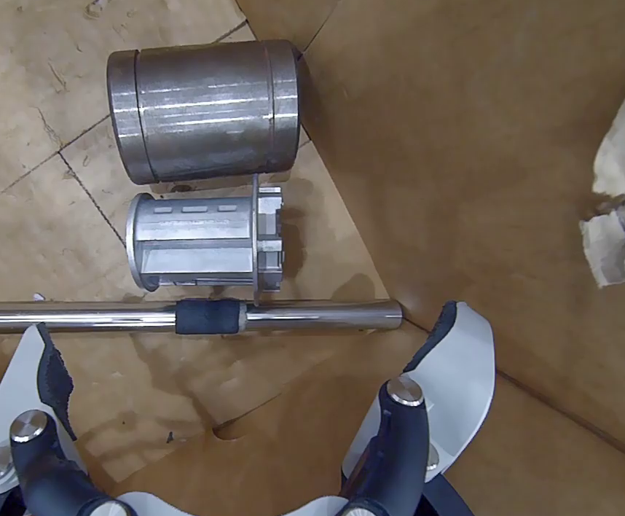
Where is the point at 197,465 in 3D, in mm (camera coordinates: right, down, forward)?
(-63, 112, 171)

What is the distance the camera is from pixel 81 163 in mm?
156

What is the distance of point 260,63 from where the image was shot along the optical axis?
13.1 cm

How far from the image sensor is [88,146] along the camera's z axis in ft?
0.511

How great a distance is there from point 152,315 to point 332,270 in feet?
0.326

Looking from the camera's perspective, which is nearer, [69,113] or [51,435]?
[51,435]

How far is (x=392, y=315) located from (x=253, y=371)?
8.4 centimetres

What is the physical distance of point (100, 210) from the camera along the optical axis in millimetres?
161

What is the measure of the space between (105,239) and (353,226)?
13.1 cm

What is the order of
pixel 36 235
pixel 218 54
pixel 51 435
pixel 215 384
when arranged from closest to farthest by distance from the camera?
1. pixel 51 435
2. pixel 218 54
3. pixel 36 235
4. pixel 215 384

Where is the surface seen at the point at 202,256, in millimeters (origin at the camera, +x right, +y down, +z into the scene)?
(-46, 0, 138)

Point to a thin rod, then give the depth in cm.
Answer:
(93, 318), 15.5 cm

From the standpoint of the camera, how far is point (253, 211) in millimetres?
135

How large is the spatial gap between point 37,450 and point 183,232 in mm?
91

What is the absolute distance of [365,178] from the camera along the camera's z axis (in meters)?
0.160

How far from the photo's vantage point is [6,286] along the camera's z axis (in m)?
0.153

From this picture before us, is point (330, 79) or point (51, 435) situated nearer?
point (51, 435)

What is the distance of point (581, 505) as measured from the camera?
0.307 ft

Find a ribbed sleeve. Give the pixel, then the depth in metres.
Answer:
(197, 245), 0.137 metres
